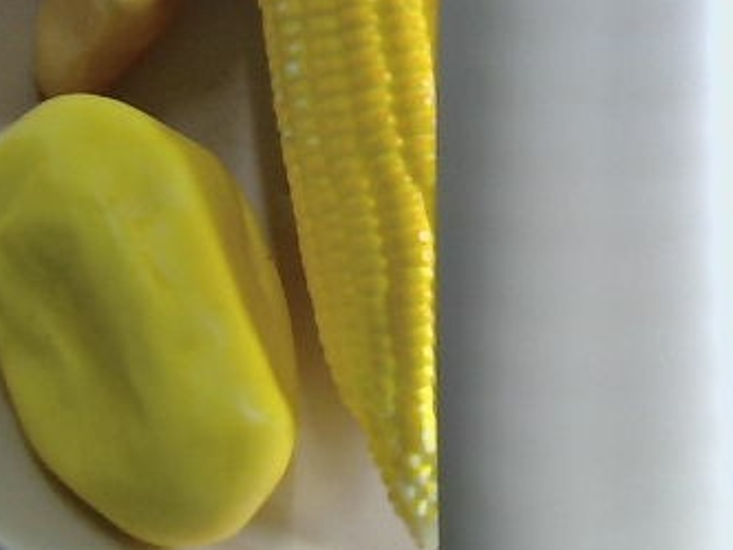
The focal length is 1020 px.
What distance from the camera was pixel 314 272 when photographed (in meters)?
0.211

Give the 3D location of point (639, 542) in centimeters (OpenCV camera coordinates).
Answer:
(2.5, 2.5, 9.1)

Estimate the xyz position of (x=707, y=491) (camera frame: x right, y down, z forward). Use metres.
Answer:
(0.032, 0.020, 0.093)

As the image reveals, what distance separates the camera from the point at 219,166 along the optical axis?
225 mm

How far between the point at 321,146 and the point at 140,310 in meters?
0.047

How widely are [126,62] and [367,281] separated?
9.0 centimetres

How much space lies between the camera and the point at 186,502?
0.645ft

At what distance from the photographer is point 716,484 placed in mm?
93

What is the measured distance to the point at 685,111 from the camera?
97 mm

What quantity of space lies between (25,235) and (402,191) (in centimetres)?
7.1

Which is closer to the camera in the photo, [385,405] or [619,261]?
[619,261]

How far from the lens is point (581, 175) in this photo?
0.097 m

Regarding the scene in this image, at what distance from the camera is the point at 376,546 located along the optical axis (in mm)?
241

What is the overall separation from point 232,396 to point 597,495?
11.4 cm

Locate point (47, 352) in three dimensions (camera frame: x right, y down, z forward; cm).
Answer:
(-6.1, 1.5, 20.4)

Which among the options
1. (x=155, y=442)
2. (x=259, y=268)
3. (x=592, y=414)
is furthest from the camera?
(x=259, y=268)

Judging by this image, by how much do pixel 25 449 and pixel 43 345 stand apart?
23mm

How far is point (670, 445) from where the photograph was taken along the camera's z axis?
0.093 metres

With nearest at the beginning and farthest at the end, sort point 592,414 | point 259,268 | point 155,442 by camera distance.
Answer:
point 592,414
point 155,442
point 259,268

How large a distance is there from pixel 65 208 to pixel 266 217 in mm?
62

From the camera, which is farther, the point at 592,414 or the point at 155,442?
the point at 155,442

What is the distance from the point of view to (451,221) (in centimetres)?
10.5

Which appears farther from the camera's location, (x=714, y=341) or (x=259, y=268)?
(x=259, y=268)
